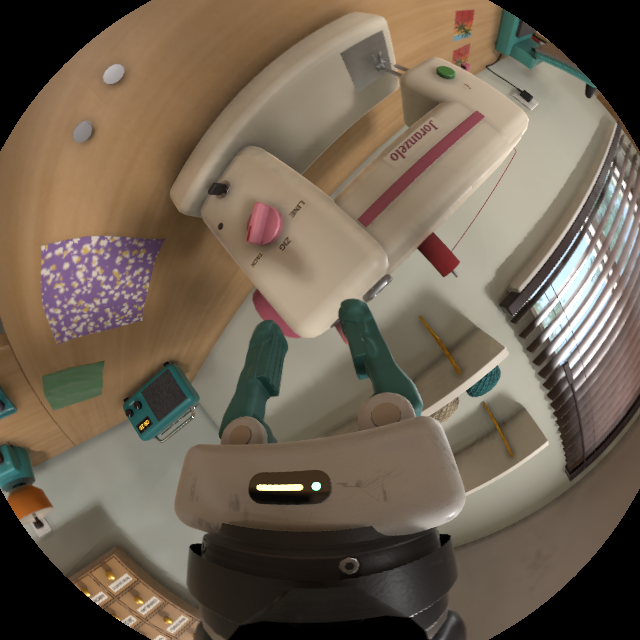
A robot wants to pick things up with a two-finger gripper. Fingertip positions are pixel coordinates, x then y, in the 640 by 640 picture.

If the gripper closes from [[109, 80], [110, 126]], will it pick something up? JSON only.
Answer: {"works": false, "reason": "misses"}

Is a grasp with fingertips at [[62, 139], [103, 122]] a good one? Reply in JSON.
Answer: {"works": true}

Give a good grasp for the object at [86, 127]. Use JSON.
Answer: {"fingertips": [[65, 128], [99, 134]]}

